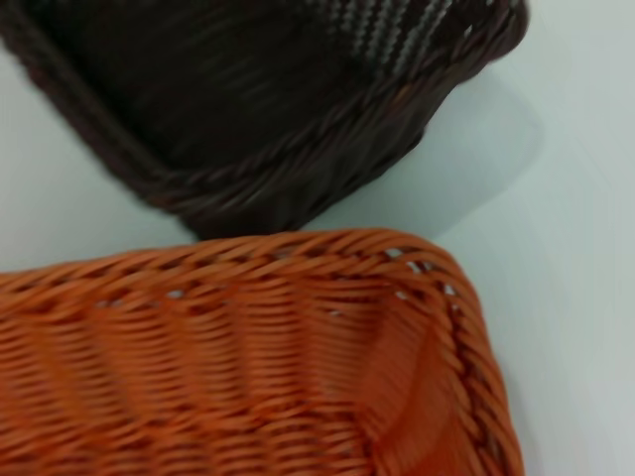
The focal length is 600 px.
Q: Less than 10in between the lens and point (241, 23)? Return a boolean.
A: False
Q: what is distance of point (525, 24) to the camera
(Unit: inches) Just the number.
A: 10.1
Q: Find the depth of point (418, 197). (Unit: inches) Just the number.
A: 12.4
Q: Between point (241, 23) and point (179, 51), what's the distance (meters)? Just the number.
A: 0.041
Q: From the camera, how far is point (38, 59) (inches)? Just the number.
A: 9.2
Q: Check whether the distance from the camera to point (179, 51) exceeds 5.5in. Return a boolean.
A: True
